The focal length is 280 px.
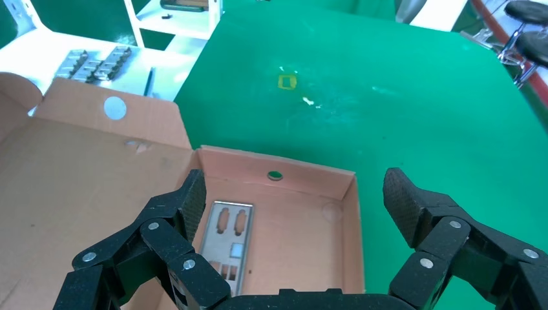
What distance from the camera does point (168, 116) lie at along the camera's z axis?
0.291 m

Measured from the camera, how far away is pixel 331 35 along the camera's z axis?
0.574 meters

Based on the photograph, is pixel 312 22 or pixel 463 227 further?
pixel 312 22

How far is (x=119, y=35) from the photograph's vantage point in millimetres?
1726

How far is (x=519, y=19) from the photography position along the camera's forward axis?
69.93 inches

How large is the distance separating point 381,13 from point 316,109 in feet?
2.420

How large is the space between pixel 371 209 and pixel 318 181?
7.5 centimetres

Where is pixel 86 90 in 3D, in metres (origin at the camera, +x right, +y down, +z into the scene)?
(-0.194, -0.070, 0.286)

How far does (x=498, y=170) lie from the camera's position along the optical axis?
39.6 centimetres

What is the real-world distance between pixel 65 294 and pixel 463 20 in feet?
10.616

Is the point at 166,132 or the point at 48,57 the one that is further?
the point at 48,57

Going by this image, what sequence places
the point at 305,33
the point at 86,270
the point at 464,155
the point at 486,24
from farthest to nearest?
the point at 486,24 > the point at 305,33 > the point at 464,155 > the point at 86,270

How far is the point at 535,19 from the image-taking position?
1.727 metres

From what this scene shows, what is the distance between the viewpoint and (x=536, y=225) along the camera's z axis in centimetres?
34.6

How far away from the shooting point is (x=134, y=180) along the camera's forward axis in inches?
10.49

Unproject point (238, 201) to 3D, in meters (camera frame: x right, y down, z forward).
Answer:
(-0.042, 0.050, 0.323)

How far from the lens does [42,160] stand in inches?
10.44

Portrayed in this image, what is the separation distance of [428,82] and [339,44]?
0.180 metres

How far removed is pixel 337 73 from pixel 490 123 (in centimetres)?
26.6

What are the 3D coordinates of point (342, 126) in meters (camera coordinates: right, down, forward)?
(0.101, -0.047, 0.416)

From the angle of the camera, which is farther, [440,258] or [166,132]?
[166,132]

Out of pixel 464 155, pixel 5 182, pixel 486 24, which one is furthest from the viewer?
pixel 486 24

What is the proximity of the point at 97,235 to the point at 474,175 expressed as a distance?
452 millimetres
